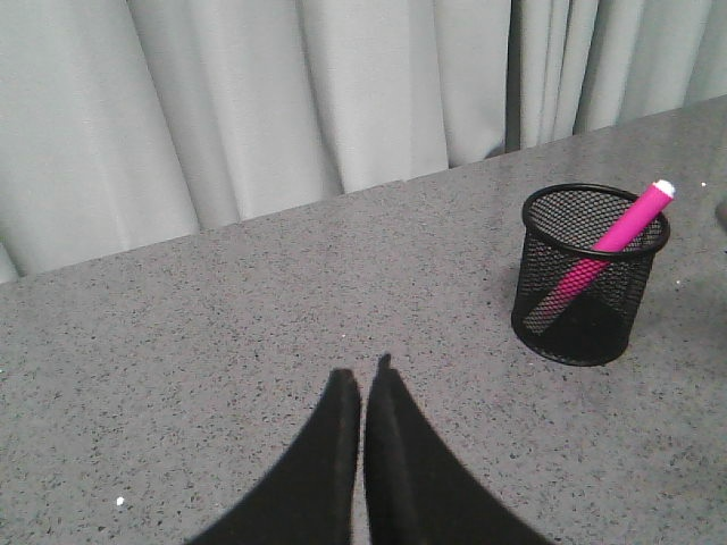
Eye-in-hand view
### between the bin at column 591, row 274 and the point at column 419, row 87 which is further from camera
the point at column 419, row 87

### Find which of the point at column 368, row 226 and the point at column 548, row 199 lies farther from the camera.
the point at column 368, row 226

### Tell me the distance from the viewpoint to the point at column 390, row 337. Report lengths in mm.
approx. 417 mm

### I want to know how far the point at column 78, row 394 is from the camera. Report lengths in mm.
approx. 383 mm

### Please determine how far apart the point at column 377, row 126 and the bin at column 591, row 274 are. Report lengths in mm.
approx. 296 mm

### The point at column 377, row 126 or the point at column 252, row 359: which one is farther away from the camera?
the point at column 377, row 126

